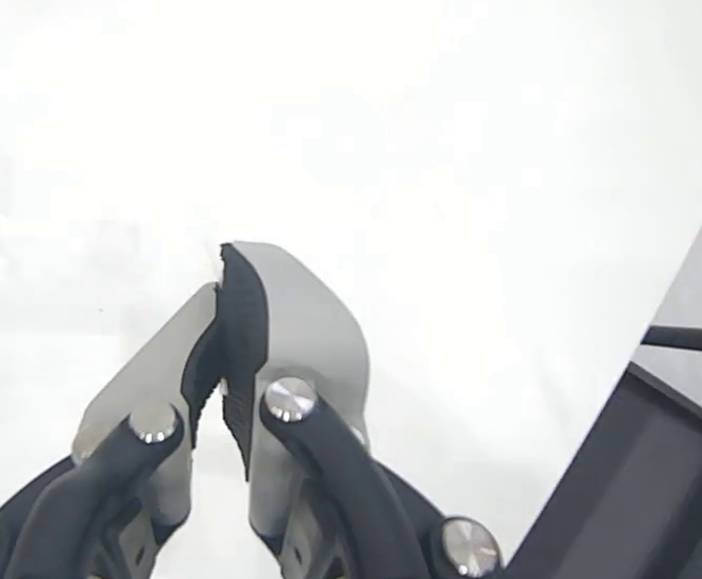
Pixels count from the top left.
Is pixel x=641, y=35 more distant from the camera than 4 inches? yep
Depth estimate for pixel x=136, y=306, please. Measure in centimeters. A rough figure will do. 18 centimeters
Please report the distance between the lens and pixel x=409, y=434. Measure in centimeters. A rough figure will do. 20 centimeters
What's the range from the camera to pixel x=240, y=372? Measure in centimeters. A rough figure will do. 10 centimeters
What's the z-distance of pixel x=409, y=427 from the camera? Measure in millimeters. 204 millimeters
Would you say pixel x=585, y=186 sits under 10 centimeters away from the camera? nope
